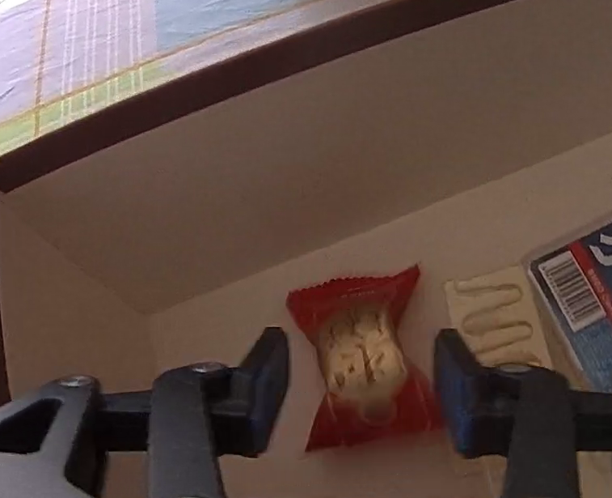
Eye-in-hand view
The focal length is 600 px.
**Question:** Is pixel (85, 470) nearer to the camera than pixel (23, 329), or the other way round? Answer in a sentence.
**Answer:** Between pixel (23, 329) and pixel (85, 470), the one that comes first in depth is pixel (85, 470).

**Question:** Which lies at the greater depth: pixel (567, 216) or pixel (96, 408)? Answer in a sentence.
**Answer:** Between pixel (567, 216) and pixel (96, 408), the greater distance from the camera belongs to pixel (567, 216).

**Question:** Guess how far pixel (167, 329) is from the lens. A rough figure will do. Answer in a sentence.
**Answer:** In this image, the depth of pixel (167, 329) is roughly 24 centimetres.

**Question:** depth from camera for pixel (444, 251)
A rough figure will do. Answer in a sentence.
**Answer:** The distance from the camera to pixel (444, 251) is 23 centimetres.

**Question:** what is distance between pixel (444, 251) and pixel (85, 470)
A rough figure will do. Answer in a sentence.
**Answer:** The straight-line distance between pixel (444, 251) and pixel (85, 470) is 18 centimetres.

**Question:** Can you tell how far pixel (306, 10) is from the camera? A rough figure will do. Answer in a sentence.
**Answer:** The estimated depth of pixel (306, 10) from the camera is 31 centimetres.

